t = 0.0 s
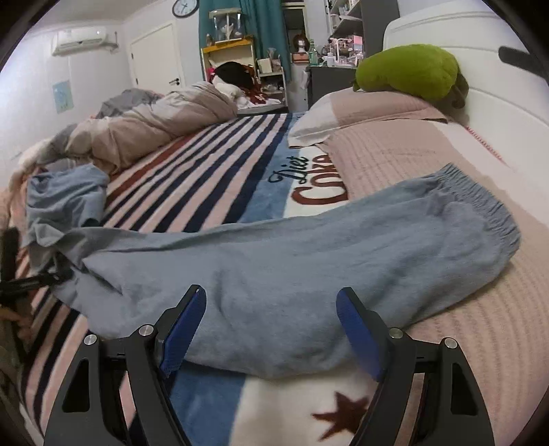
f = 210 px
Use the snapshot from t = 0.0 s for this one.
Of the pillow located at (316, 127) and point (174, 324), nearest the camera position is point (174, 324).
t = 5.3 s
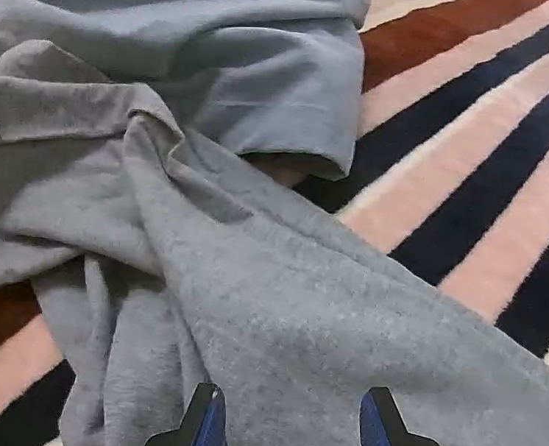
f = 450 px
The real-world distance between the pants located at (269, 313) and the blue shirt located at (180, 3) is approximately 198 mm.
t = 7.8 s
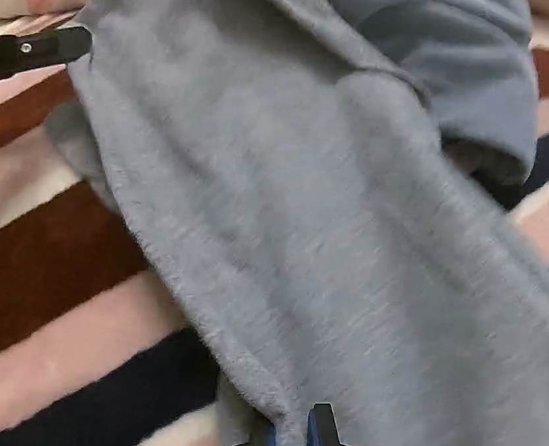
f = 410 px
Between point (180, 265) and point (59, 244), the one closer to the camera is point (180, 265).
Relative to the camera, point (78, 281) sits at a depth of 161 mm.
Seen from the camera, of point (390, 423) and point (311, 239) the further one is point (311, 239).
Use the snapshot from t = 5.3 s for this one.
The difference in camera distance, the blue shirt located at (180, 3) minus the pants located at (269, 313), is 95 mm.
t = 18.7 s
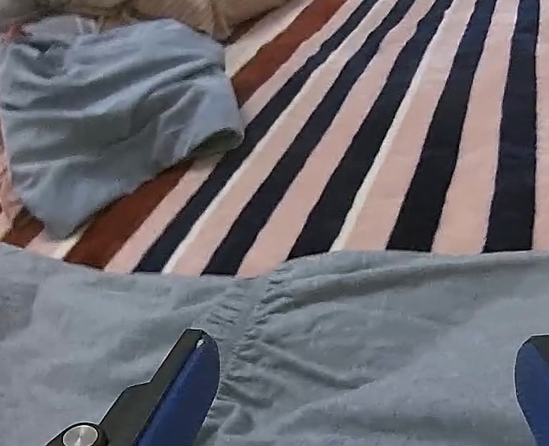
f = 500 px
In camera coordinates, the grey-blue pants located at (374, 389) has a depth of 220 mm.
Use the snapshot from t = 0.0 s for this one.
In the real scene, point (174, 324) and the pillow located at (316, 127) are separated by 581 mm, point to point.
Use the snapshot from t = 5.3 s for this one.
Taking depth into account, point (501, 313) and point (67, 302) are 218 mm apart.
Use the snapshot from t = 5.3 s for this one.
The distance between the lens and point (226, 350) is 148 mm.
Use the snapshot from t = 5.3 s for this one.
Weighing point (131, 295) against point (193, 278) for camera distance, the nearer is point (193, 278).
